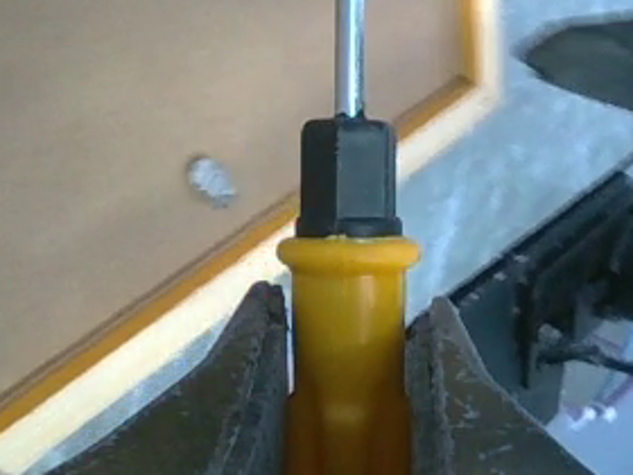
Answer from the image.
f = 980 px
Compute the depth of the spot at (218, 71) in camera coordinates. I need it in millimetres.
269
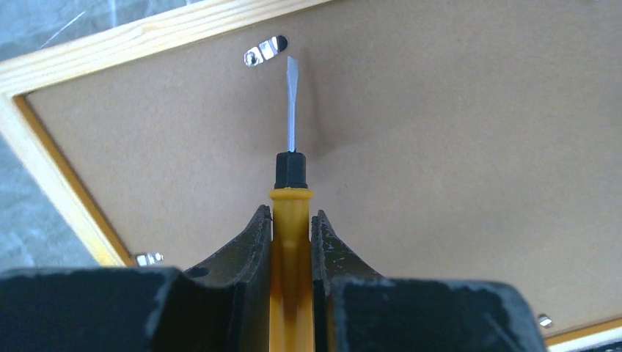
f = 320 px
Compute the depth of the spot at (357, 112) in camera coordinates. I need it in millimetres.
179
